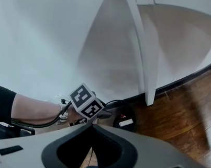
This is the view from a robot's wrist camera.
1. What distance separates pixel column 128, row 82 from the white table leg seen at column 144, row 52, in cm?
approx. 23.9 cm
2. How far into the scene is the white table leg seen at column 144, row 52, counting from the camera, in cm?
approx. 28.3 cm
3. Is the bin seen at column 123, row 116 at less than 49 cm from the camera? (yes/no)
no
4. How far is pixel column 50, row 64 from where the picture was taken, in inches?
approx. 12.7 in
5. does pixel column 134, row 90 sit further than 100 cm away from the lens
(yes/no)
no
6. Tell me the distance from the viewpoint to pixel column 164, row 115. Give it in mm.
approx. 540 mm
